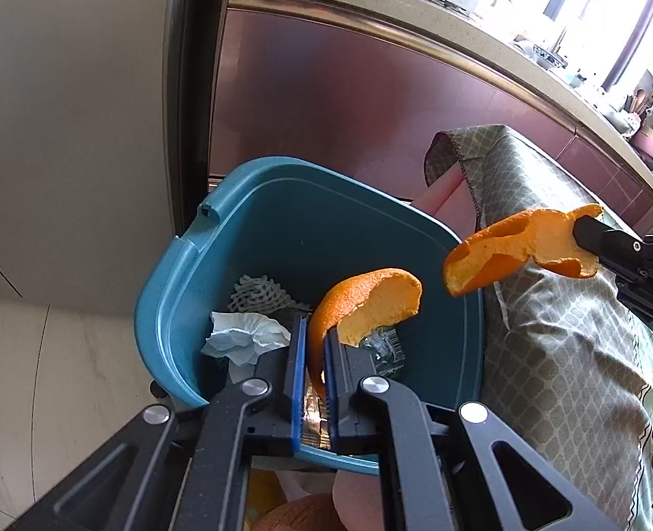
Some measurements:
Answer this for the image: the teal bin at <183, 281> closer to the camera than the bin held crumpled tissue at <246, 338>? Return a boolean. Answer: True
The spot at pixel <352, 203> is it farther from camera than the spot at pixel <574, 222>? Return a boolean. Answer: True
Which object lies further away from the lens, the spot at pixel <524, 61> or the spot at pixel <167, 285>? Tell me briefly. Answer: The spot at pixel <524, 61> sits farther back.
